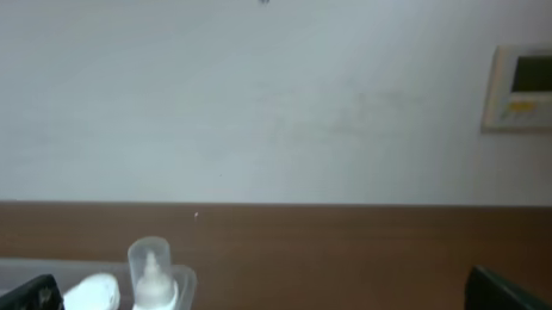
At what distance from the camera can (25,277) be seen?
343 millimetres

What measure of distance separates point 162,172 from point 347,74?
1.136 feet

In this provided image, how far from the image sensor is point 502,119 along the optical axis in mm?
614

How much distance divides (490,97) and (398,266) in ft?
0.98

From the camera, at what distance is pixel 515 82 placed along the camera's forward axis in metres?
0.59

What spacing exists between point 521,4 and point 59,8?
2.227 feet

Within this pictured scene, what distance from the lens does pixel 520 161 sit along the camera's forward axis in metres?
0.65

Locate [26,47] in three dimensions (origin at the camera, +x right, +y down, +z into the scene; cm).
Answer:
(-39.6, -17.2, 58.3)

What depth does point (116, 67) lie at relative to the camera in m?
0.60

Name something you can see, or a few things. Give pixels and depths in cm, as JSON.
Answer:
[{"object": "white spray bottle", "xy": [153, 299], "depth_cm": 28.6}, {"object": "wall thermostat", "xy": [538, 84], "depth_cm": 59.5}]

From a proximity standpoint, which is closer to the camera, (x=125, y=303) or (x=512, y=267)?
(x=125, y=303)

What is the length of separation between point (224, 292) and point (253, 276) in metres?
0.05

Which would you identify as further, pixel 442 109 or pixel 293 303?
pixel 442 109

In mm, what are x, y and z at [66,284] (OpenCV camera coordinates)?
(-48, 30, 85)

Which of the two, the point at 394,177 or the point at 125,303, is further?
the point at 394,177

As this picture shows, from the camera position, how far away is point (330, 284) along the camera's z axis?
0.47m

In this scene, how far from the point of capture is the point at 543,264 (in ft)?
1.71

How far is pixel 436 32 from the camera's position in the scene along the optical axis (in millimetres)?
582
